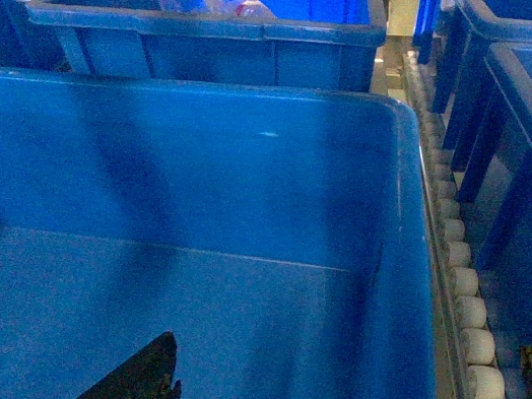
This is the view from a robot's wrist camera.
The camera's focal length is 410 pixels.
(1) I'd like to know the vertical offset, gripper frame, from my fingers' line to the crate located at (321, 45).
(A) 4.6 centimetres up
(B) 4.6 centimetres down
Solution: (A) 4.6 centimetres up
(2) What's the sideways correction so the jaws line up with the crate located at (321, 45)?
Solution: 0.5 centimetres left
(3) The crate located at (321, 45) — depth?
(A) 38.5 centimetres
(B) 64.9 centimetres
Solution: (A) 38.5 centimetres
